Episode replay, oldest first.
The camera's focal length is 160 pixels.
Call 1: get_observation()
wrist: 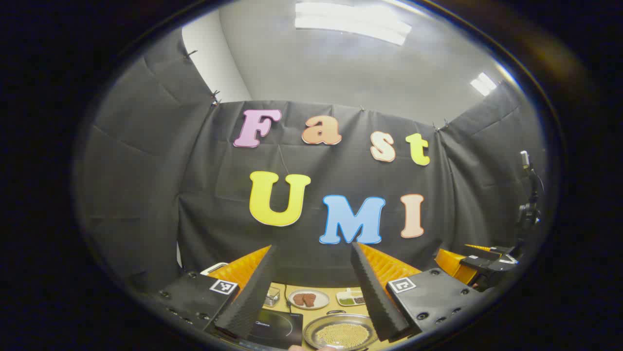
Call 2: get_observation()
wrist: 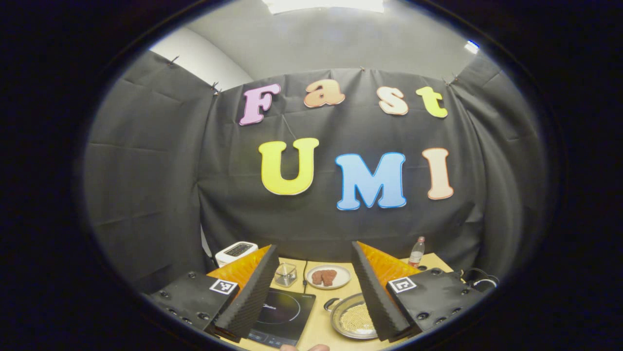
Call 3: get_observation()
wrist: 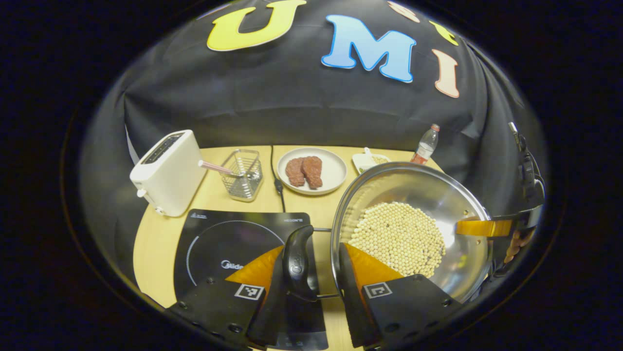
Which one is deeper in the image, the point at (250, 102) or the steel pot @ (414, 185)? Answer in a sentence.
The point at (250, 102) is deeper.
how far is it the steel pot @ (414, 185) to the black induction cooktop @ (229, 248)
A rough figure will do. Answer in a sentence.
I'd say 340 mm.
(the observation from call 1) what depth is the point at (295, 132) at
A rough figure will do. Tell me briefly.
About 1026 mm.
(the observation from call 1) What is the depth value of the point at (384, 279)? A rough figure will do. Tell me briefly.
Around 80 mm.
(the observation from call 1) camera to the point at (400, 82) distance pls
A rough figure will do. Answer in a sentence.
It's roughly 1715 mm from the lens.
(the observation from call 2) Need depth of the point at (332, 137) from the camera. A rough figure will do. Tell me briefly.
About 813 mm from the camera.
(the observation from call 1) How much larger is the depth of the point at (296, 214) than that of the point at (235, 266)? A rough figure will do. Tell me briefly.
Estimated 715 mm.
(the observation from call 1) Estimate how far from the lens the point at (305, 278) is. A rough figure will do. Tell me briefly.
Estimated at 716 mm.
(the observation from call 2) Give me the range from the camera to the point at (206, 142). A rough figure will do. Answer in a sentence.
I'd say 952 mm.
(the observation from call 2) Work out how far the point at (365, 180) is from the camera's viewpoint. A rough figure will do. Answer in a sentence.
It's roughly 742 mm from the lens.
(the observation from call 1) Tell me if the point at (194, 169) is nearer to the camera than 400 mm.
no
